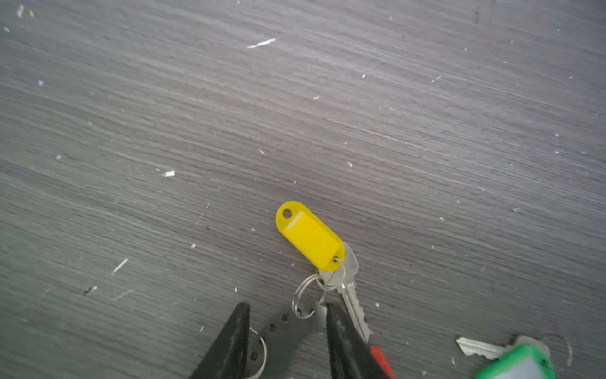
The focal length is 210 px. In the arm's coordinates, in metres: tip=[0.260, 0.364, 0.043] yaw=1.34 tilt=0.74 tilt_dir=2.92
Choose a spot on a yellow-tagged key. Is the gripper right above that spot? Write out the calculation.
Yellow-tagged key: at (316, 241)
Going straight down, the gripper lands at: (287, 298)
Offset right in the image ≈ 0.018 m
Offset up in the image ≈ 0.030 m
Image right, in the arm's axes = (cos(yaw), sin(yaw)) = (cos(1.34), sin(1.34)) = (0.229, 0.973)
Image up, in the arm's axes = (-sin(yaw), cos(yaw)) = (-0.973, 0.229)
Move = offset right * image right + offset up * image up = 0.018 * (0.229, 0.973) + 0.030 * (-0.973, 0.229) = (-0.025, 0.024) m
Goal = tip + move = (0.260, 0.364) + (-0.025, 0.024) = (0.235, 0.388) m
Length of the move = sqrt((-0.025)^2 + 0.024^2) = 0.035 m
Lined up (within 0.02 m)? 0.035 >= 0.02, so no
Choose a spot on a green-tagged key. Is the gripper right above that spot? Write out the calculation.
Green-tagged key: at (522, 358)
Going straight down, the gripper lands at: (287, 298)
Offset right in the image ≈ 0.132 m
Offset up in the image ≈ -0.031 m
Image right, in the arm's axes = (cos(yaw), sin(yaw)) = (cos(1.34), sin(1.34)) = (0.229, 0.973)
Image up, in the arm's axes = (-sin(yaw), cos(yaw)) = (-0.973, 0.229)
Move = offset right * image right + offset up * image up = 0.132 * (0.229, 0.973) + (-0.031) * (-0.973, 0.229) = (0.060, 0.121) m
Goal = tip + move = (0.260, 0.364) + (0.060, 0.121) = (0.320, 0.485) m
Length of the move = sqrt(0.060^2 + 0.121^2) = 0.135 m
Lined up (within 0.02 m)? 0.135 >= 0.02, so no
